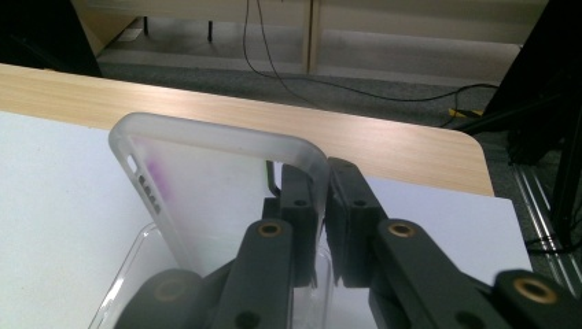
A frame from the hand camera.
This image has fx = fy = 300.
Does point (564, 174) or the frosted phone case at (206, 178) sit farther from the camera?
Point (564, 174)

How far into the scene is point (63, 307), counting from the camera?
Approx. 0.195 meters

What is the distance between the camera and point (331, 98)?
Approx. 1.445 meters

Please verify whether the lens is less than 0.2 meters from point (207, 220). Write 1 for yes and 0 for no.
1

